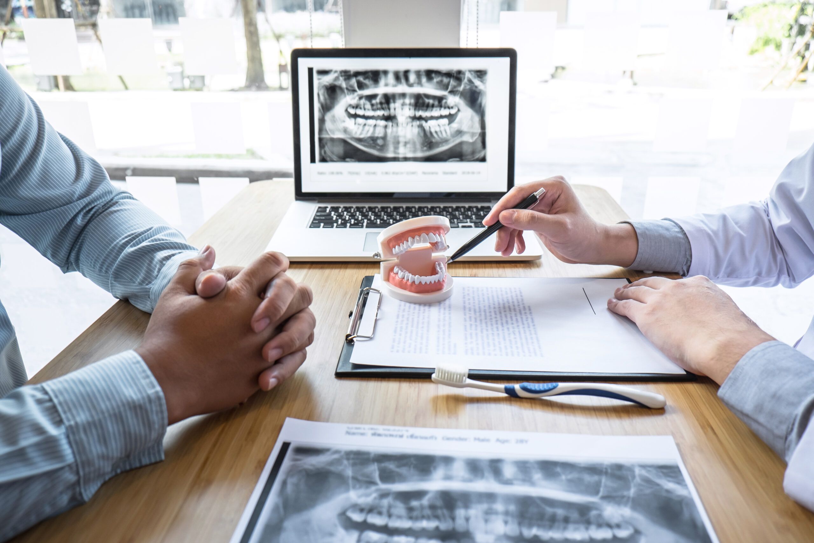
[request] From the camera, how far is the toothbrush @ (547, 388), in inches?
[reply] Approx. 22.8 in.
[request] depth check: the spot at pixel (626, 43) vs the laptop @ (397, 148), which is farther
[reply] The spot at pixel (626, 43).
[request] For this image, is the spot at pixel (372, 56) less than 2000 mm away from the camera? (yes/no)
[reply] Yes.
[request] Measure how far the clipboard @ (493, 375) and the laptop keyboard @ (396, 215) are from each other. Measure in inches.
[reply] Approx. 15.0 in.
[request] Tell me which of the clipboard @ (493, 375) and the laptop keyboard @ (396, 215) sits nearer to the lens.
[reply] The clipboard.
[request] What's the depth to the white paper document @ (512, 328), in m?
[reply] Approx. 0.678 m.
